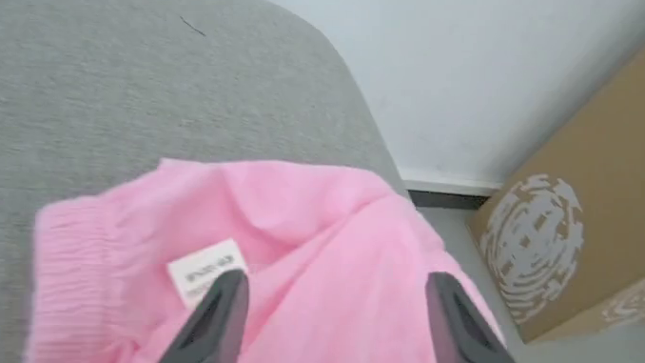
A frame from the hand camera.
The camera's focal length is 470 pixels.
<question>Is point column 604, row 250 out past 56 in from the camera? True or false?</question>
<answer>false</answer>
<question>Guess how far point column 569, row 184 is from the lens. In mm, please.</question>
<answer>748 mm</answer>
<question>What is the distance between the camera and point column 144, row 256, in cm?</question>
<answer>17.9 cm</answer>
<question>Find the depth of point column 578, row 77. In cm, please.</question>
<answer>73.4 cm</answer>
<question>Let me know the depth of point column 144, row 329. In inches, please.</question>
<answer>6.4 in</answer>
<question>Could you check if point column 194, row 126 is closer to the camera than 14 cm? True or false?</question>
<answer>false</answer>
